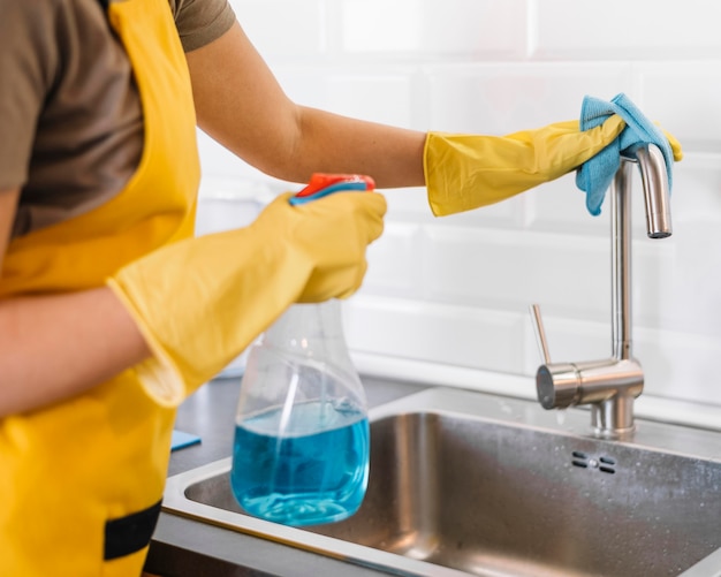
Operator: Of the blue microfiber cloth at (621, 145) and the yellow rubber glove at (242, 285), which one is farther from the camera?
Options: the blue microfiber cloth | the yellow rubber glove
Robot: the blue microfiber cloth
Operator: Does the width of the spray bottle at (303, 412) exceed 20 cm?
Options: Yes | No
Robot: No
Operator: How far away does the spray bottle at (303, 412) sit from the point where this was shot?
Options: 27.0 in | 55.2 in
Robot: 55.2 in
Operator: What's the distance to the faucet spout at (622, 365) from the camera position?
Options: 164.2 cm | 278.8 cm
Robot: 164.2 cm
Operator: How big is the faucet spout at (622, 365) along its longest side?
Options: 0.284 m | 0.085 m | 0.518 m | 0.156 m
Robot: 0.284 m
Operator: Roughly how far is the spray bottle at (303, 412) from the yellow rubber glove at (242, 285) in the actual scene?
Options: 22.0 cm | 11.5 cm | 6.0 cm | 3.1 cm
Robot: 22.0 cm
